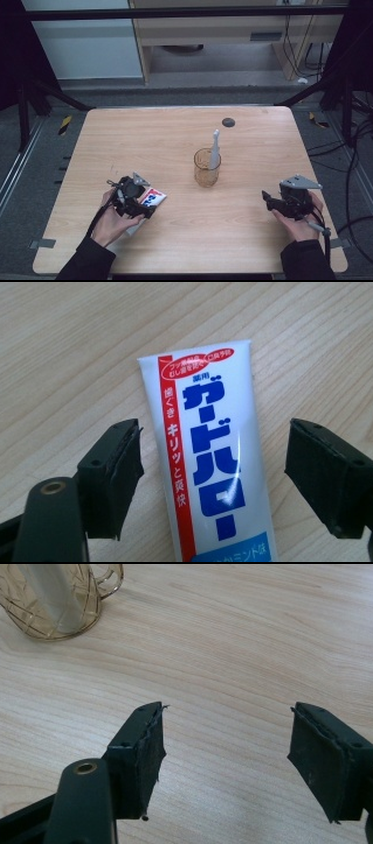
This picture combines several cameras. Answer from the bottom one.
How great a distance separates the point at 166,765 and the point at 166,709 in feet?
0.130

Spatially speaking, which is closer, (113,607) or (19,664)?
(19,664)

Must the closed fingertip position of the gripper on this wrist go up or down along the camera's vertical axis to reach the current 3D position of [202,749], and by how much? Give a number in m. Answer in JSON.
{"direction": "down", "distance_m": 0.022}

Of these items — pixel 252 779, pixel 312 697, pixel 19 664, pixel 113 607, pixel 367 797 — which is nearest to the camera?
pixel 367 797

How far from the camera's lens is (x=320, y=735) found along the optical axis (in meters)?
0.076

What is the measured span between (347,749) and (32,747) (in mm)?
172

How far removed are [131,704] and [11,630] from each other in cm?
13.3

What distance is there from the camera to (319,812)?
0.134 m

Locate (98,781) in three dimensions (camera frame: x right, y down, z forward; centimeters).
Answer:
(-2.2, 1.9, 6.5)

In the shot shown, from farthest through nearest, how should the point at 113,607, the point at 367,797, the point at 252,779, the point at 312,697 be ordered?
the point at 113,607, the point at 312,697, the point at 252,779, the point at 367,797

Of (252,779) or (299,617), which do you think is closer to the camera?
(252,779)

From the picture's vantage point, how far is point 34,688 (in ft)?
0.622

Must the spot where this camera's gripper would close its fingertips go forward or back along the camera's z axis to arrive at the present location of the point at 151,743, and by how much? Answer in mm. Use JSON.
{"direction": "back", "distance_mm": 25}

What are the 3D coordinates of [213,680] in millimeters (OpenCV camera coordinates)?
(20, -18, 187)

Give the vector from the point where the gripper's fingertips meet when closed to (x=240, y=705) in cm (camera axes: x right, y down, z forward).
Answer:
(2.0, -0.5, 6.3)

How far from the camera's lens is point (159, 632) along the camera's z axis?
0.711 feet

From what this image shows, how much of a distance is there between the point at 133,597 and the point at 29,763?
16.7cm

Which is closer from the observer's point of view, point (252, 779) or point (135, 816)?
point (135, 816)

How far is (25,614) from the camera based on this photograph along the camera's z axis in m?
0.194

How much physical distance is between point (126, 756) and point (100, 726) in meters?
0.106

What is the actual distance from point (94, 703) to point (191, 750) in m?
0.076

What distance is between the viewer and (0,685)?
0.192m

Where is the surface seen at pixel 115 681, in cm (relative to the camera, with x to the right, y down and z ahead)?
(-5.1, -1.7, 19.0)

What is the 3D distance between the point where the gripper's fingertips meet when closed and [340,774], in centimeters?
5.3

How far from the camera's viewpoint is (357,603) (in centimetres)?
23.0

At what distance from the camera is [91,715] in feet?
0.576

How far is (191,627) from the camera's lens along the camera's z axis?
0.717 ft
